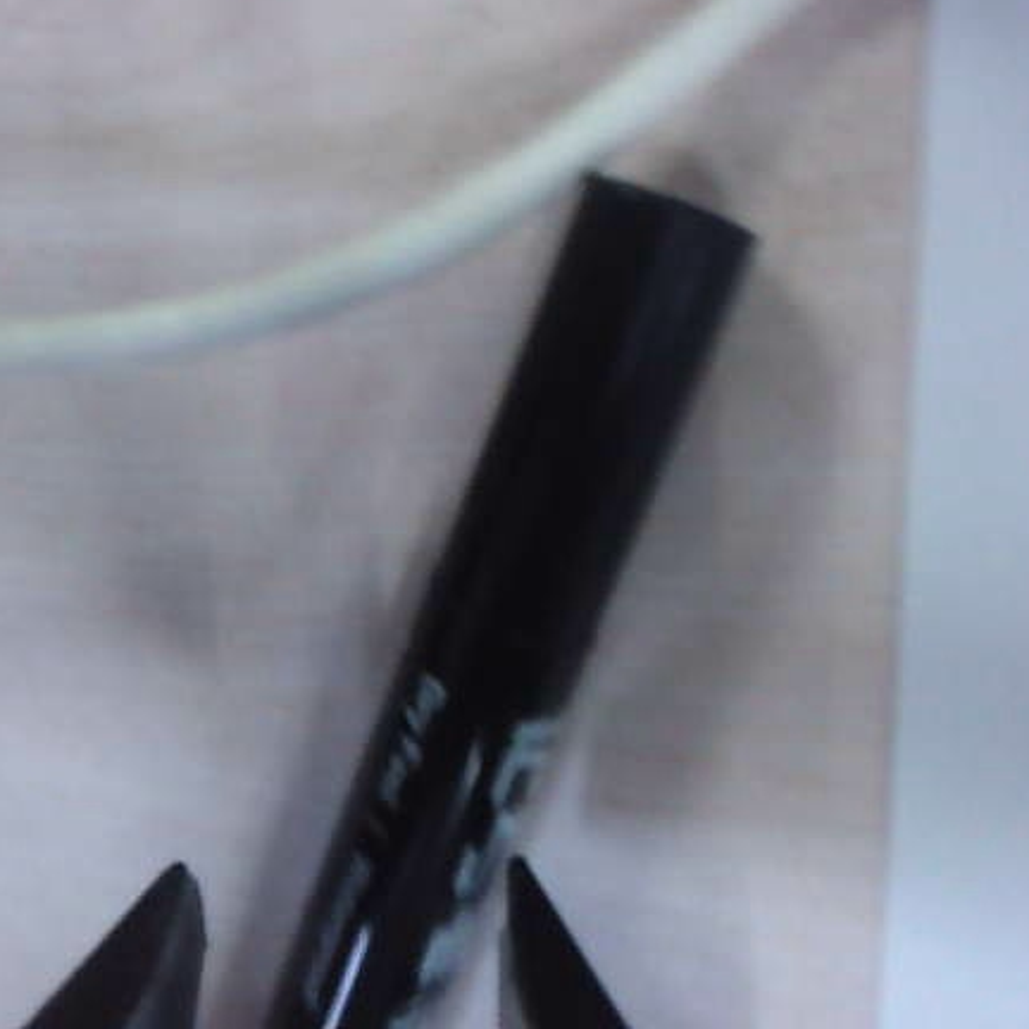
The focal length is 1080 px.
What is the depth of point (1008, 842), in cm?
9.4
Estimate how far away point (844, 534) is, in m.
0.094
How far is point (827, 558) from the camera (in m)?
0.095
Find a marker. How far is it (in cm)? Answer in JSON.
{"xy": [649, 265], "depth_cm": 8.3}
